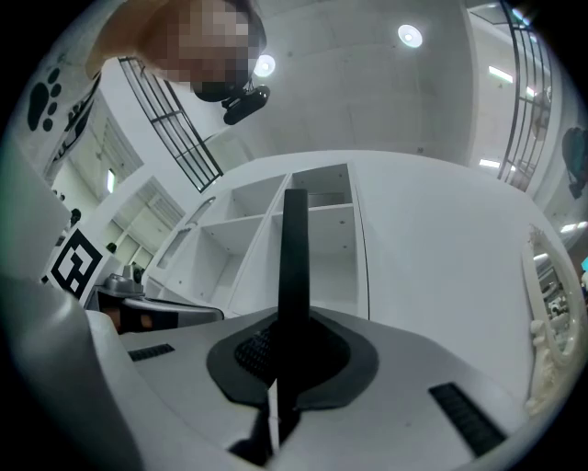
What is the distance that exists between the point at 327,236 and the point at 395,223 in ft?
1.264

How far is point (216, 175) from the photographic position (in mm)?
2902

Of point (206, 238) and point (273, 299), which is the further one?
point (206, 238)

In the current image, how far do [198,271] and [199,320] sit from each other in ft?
2.148

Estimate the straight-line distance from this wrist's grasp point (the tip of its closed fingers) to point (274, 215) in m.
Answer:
0.389

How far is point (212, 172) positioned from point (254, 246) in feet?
10.911

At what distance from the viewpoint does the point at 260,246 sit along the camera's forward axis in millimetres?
409

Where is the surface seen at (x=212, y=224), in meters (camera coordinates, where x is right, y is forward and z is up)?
(-0.399, 0.608, 0.049)

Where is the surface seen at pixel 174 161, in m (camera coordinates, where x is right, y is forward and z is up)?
(-2.307, 1.951, 1.394)

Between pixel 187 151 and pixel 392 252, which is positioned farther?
pixel 187 151

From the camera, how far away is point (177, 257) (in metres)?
0.528

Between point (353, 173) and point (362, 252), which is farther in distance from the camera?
point (353, 173)

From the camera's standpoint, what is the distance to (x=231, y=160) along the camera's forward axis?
3.315 metres

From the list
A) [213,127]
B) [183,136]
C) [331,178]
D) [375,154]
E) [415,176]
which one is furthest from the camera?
[213,127]

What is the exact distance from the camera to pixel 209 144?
282.2 centimetres

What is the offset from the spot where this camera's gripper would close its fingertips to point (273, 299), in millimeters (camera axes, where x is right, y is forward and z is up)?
(-70, 335, -163)

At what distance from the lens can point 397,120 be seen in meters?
1.394

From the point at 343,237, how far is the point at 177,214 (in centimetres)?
309.1

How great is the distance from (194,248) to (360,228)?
2.394 ft

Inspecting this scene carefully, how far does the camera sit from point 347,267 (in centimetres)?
51.7

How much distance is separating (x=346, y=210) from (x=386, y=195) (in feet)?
1.762

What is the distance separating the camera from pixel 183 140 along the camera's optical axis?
7.367 feet

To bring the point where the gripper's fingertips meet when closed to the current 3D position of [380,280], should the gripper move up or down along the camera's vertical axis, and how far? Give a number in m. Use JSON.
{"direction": "down", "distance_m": 0.115}

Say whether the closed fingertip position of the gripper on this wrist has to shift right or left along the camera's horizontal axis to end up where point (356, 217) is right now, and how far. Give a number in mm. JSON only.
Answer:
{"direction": "right", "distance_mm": 164}

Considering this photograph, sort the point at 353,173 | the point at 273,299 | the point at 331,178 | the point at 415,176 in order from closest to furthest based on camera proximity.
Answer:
the point at 273,299
the point at 353,173
the point at 331,178
the point at 415,176

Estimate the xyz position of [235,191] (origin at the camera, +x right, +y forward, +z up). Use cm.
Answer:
(-39.9, 85.5, 28.6)

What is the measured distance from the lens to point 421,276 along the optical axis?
408 millimetres
